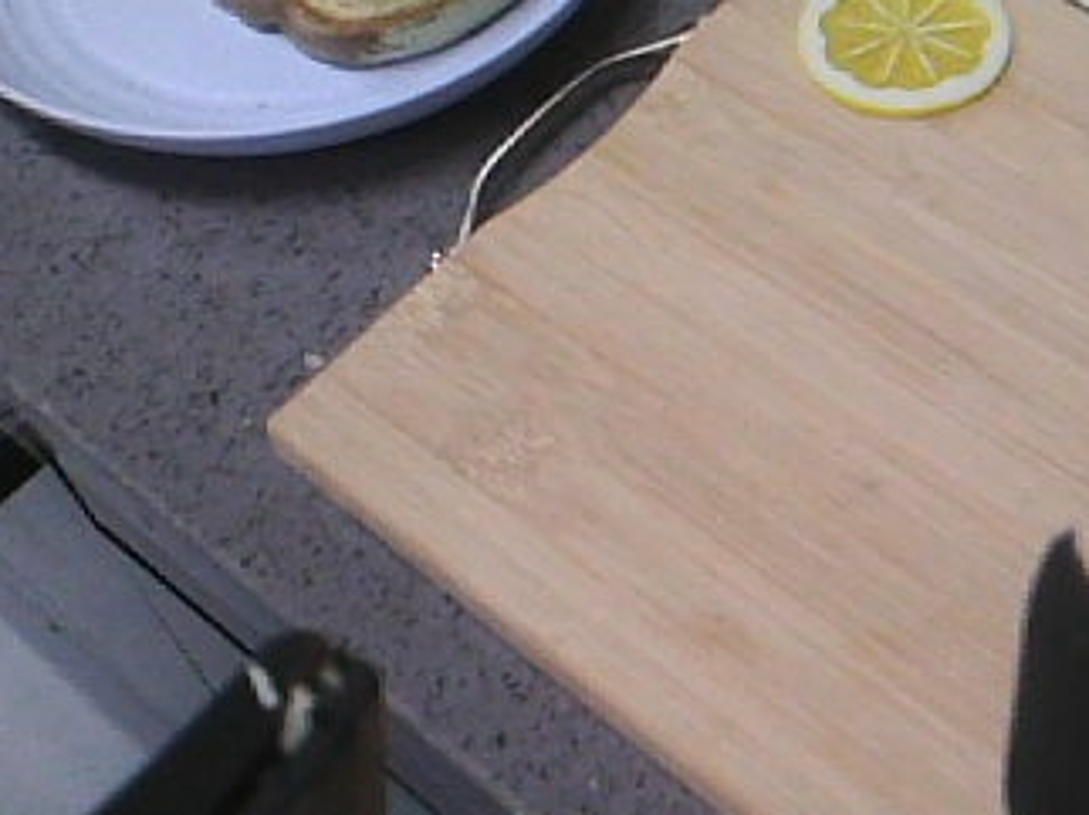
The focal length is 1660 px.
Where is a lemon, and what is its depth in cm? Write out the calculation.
Pixel: (908, 38)
Endpoints: (799, 38), (1009, 38)
Size in pixels = 1009 - 799 = 210 px
Real size ~ 5.7 cm
Depth = focal length * real size / size in pixels = 1660 * 5.7 / 210 = 45.1 cm
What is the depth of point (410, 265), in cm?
44.8
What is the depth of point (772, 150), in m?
0.443
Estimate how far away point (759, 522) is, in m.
0.381
